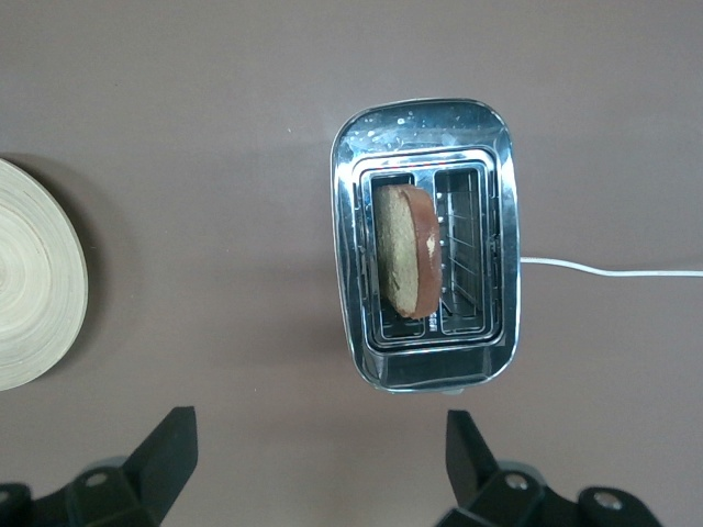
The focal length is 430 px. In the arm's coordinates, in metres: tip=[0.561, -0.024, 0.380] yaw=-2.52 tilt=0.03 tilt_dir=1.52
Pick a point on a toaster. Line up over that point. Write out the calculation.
Toaster: at (447, 147)
Spot straight below the gripper: (343, 302)
Error right in the image ≈ 0.086 m
Error up in the image ≈ 0.128 m
Image right, in the arm's axes = (cos(yaw), sin(yaw)) = (cos(-2.52), sin(-2.52)) = (-0.813, -0.582)
Image up, in the arm's axes = (-sin(yaw), cos(yaw)) = (0.582, -0.813)
Move = error right * image right + error up * image up = 0.086 * (-0.813, -0.582) + 0.128 * (0.582, -0.813) = (0.005, -0.154) m
New position = tip + move = (0.561, -0.024) + (0.005, -0.154) = (0.566, -0.178) m
Distance to move = sqrt(0.005^2 + (-0.154)^2) = 0.154 m
Lined up already (within 0.02 m)? 0.154 >= 0.02, so no
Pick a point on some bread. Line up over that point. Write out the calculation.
Bread: at (409, 249)
Spot straight below the gripper: (343, 302)
Error right in the image ≈ 0.051 m
Error up in the image ≈ 0.049 m
Image right, in the arm's axes = (cos(yaw), sin(yaw)) = (cos(-2.52), sin(-2.52)) = (-0.813, -0.582)
Image up, in the arm's axes = (-sin(yaw), cos(yaw)) = (0.582, -0.813)
Move = error right * image right + error up * image up = 0.051 * (-0.813, -0.582) + 0.049 * (0.582, -0.813) = (-0.013, -0.070) m
New position = tip + move = (0.561, -0.024) + (-0.013, -0.070) = (0.548, -0.094) m
Distance to move = sqrt((-0.013)^2 + (-0.070)^2) = 0.071 m
Lined up already (within 0.02 m)? 0.071 >= 0.02, so no
